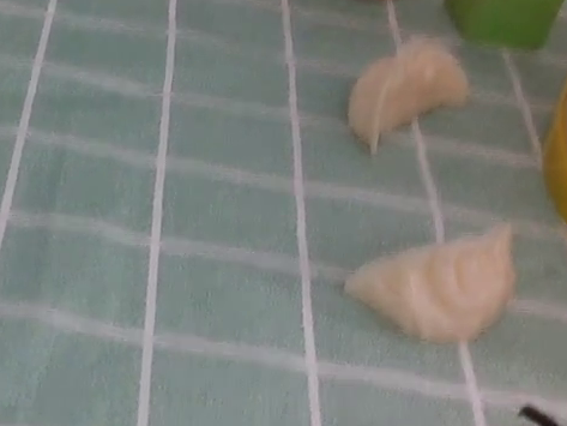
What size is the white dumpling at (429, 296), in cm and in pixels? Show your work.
Actual size ≈ 4.7 cm
Edge pixels: (374, 311), (515, 274)
Apparent size = √((515 - 374)² + (311 - 274)²) = 146 px
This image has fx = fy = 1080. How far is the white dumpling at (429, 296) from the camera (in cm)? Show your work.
Depth = focal length × actual size / apparent size = 1080 × 4.7 / 146 = 34.8 cm
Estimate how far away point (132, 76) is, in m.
0.397
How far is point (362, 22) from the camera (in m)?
0.459
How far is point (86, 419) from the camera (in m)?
0.278
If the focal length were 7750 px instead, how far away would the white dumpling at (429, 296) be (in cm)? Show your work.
Depth = focal length × actual size / apparent size = 7750 × 4.7 / 146 = 249.5 cm
